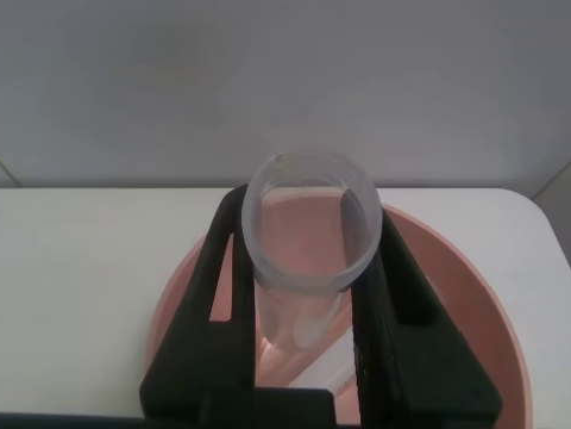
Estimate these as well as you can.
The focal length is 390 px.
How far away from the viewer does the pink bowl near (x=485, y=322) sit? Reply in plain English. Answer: The camera sees the pink bowl near (x=485, y=322) at a depth of 16.8 centimeters.
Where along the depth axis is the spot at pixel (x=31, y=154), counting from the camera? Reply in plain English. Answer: From where the picture was taken, the spot at pixel (x=31, y=154) is about 24.8 centimeters away.
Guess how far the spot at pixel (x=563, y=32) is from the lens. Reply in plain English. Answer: The spot at pixel (x=563, y=32) appears at a camera distance of 19.3 centimeters.
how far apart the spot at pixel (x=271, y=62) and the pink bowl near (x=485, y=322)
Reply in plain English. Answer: The spot at pixel (x=271, y=62) and the pink bowl near (x=485, y=322) sit about 15.6 centimeters from each other.
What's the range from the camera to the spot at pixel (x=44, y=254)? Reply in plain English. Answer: The picture puts the spot at pixel (x=44, y=254) at a depth of 24.3 centimeters.
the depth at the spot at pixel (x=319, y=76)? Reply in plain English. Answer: Looking through the camera, the spot at pixel (x=319, y=76) is about 20.6 centimeters away.
